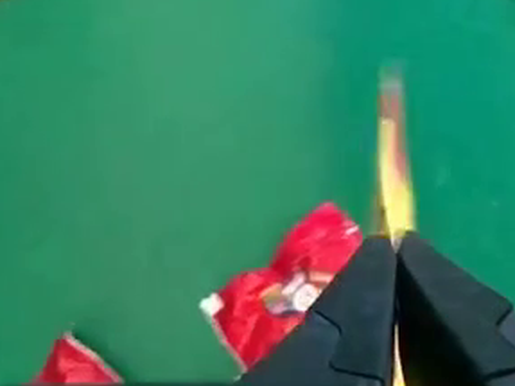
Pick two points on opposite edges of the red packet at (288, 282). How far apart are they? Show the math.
Physical span ≈ 7.3 cm
Endpoints: (221, 338), (358, 226)
Span in pixels = √((358 − 221)² + (338 − 226)²) = 177 px
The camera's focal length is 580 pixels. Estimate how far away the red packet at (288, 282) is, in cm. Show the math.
Depth = focal length × physical span / span in pixels = 580 × 7.3 / 177 = 23.9 cm
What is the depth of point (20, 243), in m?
0.247
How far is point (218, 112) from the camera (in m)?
0.268
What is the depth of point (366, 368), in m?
0.061
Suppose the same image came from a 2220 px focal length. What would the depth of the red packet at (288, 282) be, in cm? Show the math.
Depth = focal length × physical span / span in pixels = 2220 × 7.3 / 177 = 91.6 cm
